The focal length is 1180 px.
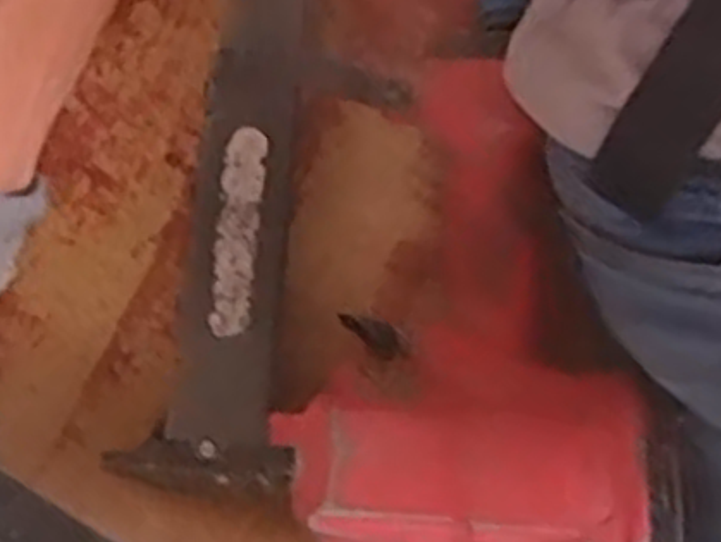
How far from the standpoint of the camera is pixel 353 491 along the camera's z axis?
18.93 inches

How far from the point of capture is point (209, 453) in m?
0.494

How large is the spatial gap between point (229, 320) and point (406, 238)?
115mm

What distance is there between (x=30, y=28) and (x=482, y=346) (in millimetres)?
231

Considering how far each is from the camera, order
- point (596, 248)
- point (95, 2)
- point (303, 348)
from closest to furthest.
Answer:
1. point (95, 2)
2. point (596, 248)
3. point (303, 348)

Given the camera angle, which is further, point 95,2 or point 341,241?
point 341,241

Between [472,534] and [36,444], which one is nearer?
[472,534]

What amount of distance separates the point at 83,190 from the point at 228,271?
0.110 m

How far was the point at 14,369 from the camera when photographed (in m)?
0.555

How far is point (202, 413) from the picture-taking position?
50.6cm

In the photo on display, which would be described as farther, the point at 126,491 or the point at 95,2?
the point at 126,491

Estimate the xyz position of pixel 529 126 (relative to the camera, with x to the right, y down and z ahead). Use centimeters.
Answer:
(7.9, -6.8, 57.7)

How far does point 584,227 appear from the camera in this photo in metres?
0.510

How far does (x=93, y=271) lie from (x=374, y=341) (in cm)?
15.0

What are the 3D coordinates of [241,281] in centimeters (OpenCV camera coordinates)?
(-5.4, 0.5, 53.6)

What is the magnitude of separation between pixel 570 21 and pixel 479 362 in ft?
0.473

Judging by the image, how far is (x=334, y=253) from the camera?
59.7cm

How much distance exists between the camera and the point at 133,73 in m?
0.630

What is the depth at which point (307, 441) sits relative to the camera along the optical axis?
0.493m

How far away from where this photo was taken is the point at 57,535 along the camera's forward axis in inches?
18.38

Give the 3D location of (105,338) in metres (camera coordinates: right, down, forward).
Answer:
(-0.124, 0.033, 0.566)

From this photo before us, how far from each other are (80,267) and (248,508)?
149 millimetres

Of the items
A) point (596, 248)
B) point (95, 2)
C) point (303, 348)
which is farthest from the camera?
point (303, 348)
